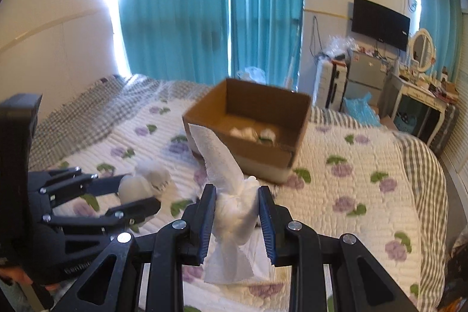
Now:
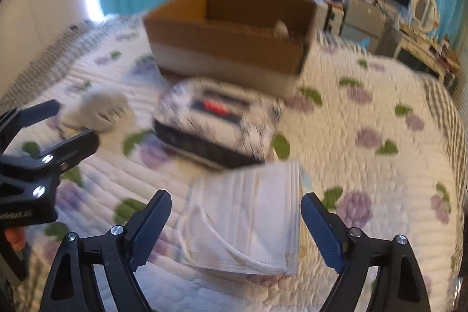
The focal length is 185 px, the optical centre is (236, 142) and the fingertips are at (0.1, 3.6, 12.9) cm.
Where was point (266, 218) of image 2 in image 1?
[261, 255]
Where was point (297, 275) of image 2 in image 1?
[282, 292]
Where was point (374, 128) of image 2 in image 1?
[349, 195]
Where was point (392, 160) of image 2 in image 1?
[359, 219]
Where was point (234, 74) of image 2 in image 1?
[247, 166]
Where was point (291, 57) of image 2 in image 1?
[283, 159]
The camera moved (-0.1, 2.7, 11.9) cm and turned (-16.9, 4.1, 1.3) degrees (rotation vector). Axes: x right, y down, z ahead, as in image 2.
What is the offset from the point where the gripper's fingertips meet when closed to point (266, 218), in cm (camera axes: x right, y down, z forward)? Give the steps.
Match in image 1: (261, 255)
Lens distortion: too large to triangulate
Depth by eye ≈ 11.3 cm
Right of the camera ≈ 1.9 cm
Down from the camera ≈ 5.0 cm
From the fingertips = (right, down, depth) − fingertips = (1.9, 5.0, 11.3) − (0.1, 3.6, 12.9) = (1.8, 1.4, -1.6) cm
Is that point where the fingertips would close? yes
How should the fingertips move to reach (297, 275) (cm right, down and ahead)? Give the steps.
Match in image 1: (282, 292)
Lens distortion: too large to triangulate
Depth by eye ≈ 12.4 cm
Right of the camera ≈ 5.3 cm
Down from the camera ≈ 11.6 cm
From the fingertips = (right, down, depth) − fingertips = (5.3, 11.6, 12.4) − (0.1, 3.6, 12.9) = (5.2, 8.0, -0.5) cm
Is that point where the fingertips would close? no
